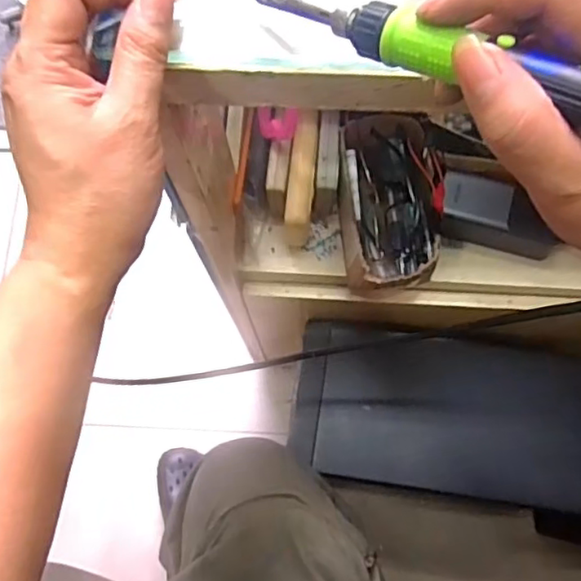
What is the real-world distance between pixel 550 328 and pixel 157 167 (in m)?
0.558

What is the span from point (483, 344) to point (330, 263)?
22.8cm

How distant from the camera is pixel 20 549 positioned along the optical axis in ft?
0.825

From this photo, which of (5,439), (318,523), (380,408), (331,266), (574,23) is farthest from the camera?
(380,408)

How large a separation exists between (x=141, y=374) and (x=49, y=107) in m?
0.984

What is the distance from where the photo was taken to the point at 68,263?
26.9cm

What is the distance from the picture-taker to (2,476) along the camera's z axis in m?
0.247

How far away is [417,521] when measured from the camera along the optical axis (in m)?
1.128

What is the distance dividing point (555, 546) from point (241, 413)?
61.9 centimetres

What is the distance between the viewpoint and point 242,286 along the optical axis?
66.0cm

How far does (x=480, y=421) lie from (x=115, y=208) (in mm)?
588

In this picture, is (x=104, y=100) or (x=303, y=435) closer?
(x=104, y=100)

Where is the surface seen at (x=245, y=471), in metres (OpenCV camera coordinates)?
(-0.041, 0.164, 0.530)

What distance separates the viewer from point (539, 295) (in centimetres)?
62.0

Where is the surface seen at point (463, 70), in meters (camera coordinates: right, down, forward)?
(0.061, -0.077, 0.216)

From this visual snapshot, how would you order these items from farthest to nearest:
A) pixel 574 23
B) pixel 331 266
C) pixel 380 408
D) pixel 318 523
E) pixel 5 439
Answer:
pixel 380 408
pixel 331 266
pixel 318 523
pixel 5 439
pixel 574 23

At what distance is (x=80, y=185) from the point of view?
0.265 meters

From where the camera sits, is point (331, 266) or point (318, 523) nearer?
point (318, 523)

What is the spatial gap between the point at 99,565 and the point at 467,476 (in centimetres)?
71.5

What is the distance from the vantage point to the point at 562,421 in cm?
70.3

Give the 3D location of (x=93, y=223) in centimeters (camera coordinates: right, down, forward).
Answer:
(-8.7, -2.9, 26.9)

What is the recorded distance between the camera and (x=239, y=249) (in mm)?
626
